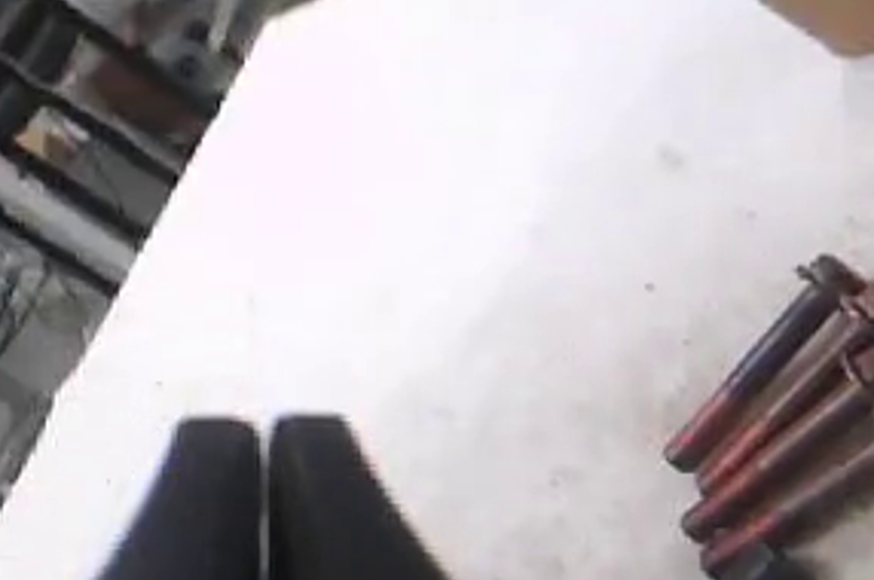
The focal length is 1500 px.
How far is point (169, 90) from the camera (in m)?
2.591
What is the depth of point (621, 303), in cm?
48.3
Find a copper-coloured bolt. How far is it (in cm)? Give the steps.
Position in the image: (826, 279)
Edges: (667, 459), (842, 263)
Size in the image = sqrt((842 - 667)^2 + (459 - 263)^2) = 263 px
True size ≈ 7.0 cm
Depth = focal length * true size / size in the image = 1500 * 7.0 / 263 = 39.9 cm
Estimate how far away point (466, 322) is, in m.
0.551
